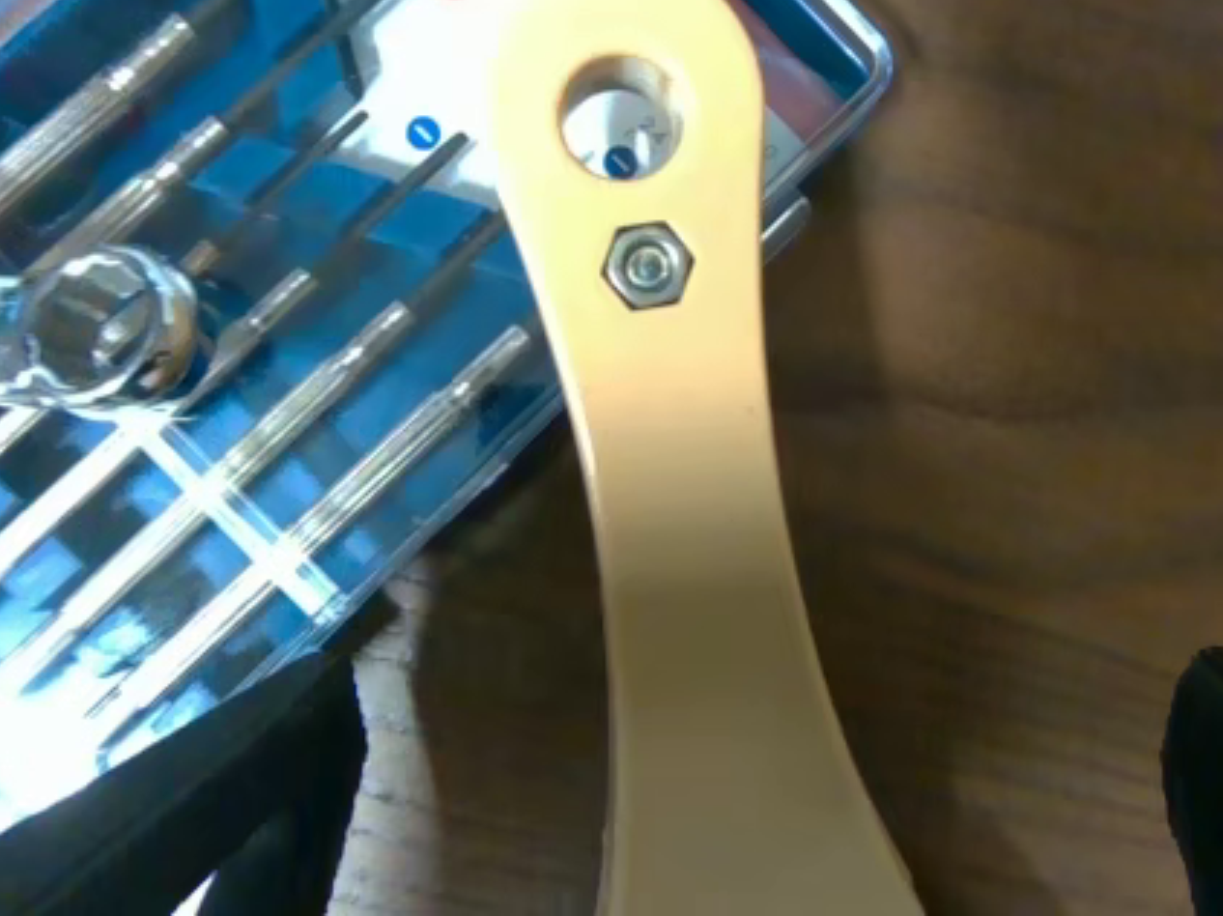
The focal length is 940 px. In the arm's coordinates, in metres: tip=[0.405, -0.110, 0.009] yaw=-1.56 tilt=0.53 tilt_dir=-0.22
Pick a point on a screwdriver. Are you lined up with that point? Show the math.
Screwdriver: pixel (134, 204)
Going straight down, the gripper lands at: (719, 735)
Offset right in the image ~ -0.063 m
Offset up in the image ~ 0.056 m
Image right, in the arm's axes = (cos(yaw), sin(yaw)) = (cos(-1.56), sin(-1.56)) = (0.011, -1.000)
Image up, in the arm's axes = (-sin(yaw), cos(yaw)) = (1.000, 0.011)
Move = offset right * image right + offset up * image up = -0.063 * (0.011, -1.000) + 0.056 * (1.000, 0.011) = (0.055, 0.064) m
New position = tip + move = (0.405, -0.110) + (0.055, 0.064) = (0.460, -0.046) m
Distance to move = sqrt(0.055**2 + 0.064**2) = 0.084 m
Lined up (within 0.02 m)? 0.084 >= 0.02, so no
